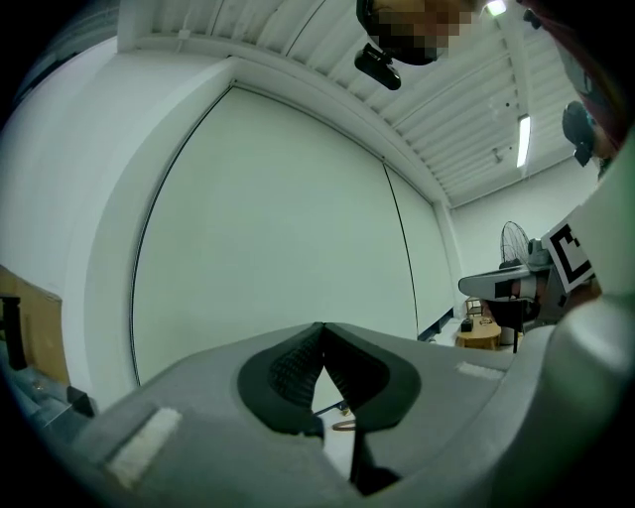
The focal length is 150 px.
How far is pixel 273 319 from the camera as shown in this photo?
52.0 centimetres

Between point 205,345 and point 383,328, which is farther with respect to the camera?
point 383,328

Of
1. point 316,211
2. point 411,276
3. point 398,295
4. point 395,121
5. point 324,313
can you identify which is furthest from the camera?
point 395,121

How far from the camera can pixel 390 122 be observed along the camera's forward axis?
1.310 metres

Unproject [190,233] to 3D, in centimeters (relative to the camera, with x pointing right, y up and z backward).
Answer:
(-45.1, 6.3, -43.3)

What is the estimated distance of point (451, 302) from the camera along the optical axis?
71.49 inches

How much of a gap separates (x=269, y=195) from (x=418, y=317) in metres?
1.443

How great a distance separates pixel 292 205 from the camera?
0.693 meters

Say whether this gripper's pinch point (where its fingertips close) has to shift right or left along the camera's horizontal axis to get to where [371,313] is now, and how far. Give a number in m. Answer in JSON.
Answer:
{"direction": "right", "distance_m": 0.303}

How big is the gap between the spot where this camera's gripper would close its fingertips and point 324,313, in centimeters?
57.8

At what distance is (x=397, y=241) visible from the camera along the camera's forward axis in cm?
116.2

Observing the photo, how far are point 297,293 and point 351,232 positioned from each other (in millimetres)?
487

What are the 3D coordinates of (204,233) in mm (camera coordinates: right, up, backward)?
(-406, 64, -463)

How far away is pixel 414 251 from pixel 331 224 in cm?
102.5

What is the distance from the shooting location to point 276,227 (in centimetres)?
62.2

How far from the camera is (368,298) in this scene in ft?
2.665

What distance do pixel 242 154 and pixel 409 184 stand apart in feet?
7.067

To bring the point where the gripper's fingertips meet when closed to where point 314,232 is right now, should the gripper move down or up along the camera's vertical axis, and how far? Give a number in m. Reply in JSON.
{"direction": "up", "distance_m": 0.145}

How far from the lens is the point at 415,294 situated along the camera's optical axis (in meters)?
1.142

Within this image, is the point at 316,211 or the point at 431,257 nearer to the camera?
the point at 316,211

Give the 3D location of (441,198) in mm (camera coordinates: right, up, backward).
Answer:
(2278, 972, -2215)

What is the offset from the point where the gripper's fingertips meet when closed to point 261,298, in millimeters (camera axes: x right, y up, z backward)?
(-215, -119, -408)

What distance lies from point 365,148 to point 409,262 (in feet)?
4.037

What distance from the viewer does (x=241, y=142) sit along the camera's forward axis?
625 mm

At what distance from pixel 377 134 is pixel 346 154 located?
55.6cm

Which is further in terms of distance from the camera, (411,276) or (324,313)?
(411,276)

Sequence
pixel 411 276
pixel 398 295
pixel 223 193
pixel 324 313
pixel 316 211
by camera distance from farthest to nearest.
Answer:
pixel 411 276, pixel 398 295, pixel 316 211, pixel 324 313, pixel 223 193
